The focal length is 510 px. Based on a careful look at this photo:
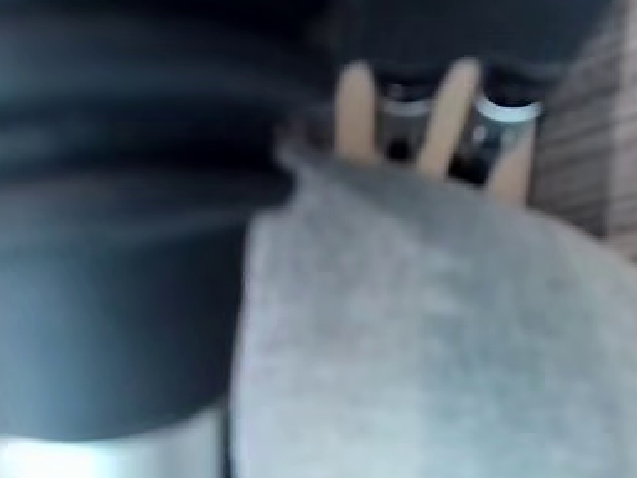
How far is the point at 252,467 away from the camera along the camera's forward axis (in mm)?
89

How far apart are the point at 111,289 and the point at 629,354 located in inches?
4.64

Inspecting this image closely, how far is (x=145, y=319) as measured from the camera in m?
0.049

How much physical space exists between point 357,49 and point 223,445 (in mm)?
59

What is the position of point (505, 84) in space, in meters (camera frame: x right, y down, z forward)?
(0.038, -0.031, 0.109)

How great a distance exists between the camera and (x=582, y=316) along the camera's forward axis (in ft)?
0.379

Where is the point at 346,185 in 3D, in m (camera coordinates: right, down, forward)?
(0.006, -0.012, 0.120)

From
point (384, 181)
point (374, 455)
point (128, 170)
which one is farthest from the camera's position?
point (384, 181)

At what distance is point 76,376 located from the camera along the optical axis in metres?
0.048

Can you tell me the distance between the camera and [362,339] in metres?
0.103

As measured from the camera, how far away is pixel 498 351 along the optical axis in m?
0.107

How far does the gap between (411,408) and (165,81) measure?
0.253 feet

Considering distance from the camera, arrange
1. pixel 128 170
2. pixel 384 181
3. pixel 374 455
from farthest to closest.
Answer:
pixel 384 181 → pixel 374 455 → pixel 128 170

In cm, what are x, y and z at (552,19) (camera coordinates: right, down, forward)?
(3.5, -3.3, 8.3)

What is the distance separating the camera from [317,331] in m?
0.102

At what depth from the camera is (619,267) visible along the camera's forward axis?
13.1 cm

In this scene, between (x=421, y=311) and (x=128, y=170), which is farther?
(x=421, y=311)

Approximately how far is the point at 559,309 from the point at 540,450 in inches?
1.26

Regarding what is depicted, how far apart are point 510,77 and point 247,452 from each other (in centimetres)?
8.9

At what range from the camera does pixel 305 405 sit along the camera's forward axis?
3.74 inches

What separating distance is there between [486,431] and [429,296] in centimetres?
3.1

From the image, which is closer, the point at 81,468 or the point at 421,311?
the point at 81,468

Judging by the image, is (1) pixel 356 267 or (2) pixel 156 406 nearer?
(2) pixel 156 406
